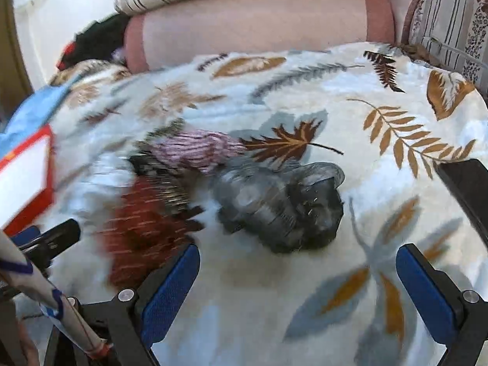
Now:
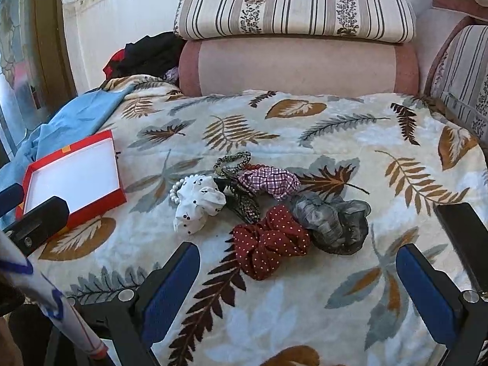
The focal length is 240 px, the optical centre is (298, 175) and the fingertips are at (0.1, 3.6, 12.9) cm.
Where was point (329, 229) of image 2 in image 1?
[272, 217]
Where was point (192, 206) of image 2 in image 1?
[88, 195]
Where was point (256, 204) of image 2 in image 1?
[183, 184]
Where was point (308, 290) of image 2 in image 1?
[256, 313]
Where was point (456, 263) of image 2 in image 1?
[478, 244]
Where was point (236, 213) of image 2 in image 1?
[152, 200]
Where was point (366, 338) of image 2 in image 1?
out of view
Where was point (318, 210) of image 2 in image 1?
[250, 183]
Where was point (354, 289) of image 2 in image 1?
[330, 306]
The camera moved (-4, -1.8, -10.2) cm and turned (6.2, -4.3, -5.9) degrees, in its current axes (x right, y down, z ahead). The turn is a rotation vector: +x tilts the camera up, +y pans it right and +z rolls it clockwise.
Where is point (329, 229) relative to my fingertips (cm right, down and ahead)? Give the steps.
Match in image 1: (272, 217)
Lens distortion: small
Without the rotation = (272, 217) rotated by (-6.2, 4.3, 5.9) degrees = (284, 242)
Disparity in x = 284 - 329 = -45 px
Pixels from centre = 284 - 298 = -14 px
Depth = (focal length × move right - pixels from centre × move ahead) / disparity = (240 × (-4) - (-14) × (-10.2)) / (-45) = (-960 - 142.8) / (-45) = -1102.8 / (-45) = 24.5 cm
Right of the camera ≈ 3.3 cm
Down from the camera ≈ 5.6 cm
From the fingertips = (right, down, depth) - fingertips = (3.3, 5.6, 24.5) - (0.1, 3.6, 12.9) = (3.2, 2.0, 11.6) cm
Would the fingertips close on that exact spot? no
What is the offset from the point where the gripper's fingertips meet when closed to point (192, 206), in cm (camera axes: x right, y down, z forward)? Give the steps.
Match in image 1: (88, 195)
Lens distortion: too large to triangulate
Depth by eye ≈ 24.9 cm
Right of the camera ≈ -11.9 cm
Down from the camera ≈ 3.5 cm
From the fingertips = (right, down, depth) - fingertips = (-11.9, 3.5, 24.9) - (0.1, 3.6, 12.9) = (-12.0, -0.1, 12.0) cm
Would the fingertips close on that exact spot? no
